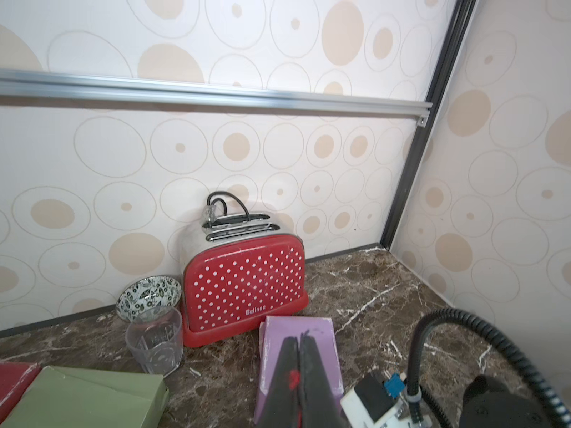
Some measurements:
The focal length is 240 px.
nearer the camera? pixel 499,31 or pixel 374,264
pixel 499,31
Find the distance between the patterned bowl near 148,297 and pixel 540,152. (in meters) Digits only.
0.888
Work out how far the patterned bowl near 148,297 is from the camera's viewpoint. (in meters) Digits only.
0.550
